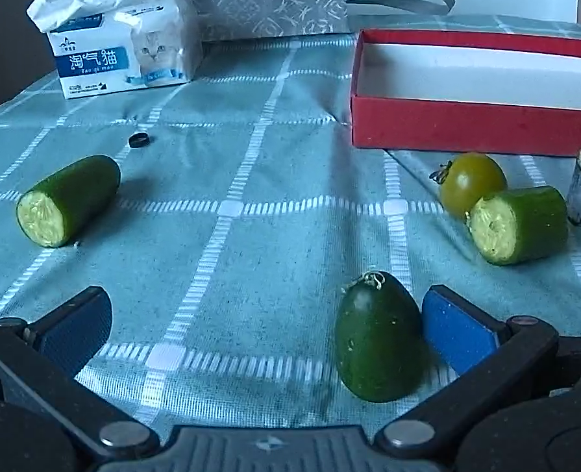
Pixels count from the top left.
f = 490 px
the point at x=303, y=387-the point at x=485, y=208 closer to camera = point at x=303, y=387
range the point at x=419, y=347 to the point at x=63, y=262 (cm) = 17.4
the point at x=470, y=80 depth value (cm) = 39.0
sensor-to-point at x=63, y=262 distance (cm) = 22.8
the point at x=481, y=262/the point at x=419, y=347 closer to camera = point at x=419, y=347
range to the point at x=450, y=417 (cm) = 6.7
